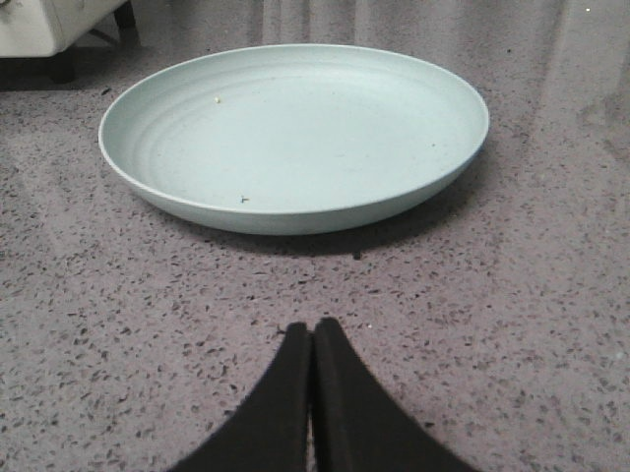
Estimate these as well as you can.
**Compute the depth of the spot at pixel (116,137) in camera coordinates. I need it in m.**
Approx. 0.252m.

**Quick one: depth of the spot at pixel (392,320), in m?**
Approx. 0.175m.

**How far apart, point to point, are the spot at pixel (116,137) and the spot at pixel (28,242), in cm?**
Approx. 6.9cm.

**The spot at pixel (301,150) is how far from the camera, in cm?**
Approx. 26.9cm.

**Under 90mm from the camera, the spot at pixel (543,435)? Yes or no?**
No.

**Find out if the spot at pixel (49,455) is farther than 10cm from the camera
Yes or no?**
Yes.

